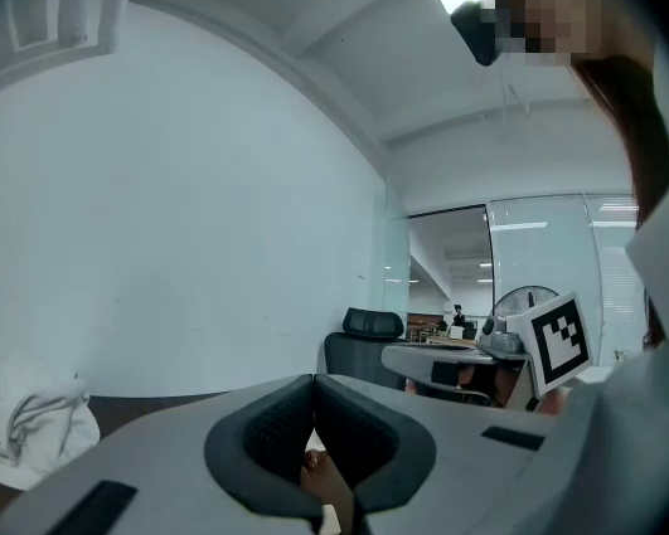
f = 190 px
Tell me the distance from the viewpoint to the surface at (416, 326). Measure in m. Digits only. 5.5
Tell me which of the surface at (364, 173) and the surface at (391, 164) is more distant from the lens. surface at (391, 164)
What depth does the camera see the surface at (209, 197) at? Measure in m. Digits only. 0.6
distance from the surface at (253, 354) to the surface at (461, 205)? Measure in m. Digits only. 2.5
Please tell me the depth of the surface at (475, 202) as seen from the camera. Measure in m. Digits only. 1.9
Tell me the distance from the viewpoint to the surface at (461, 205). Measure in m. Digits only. 2.0
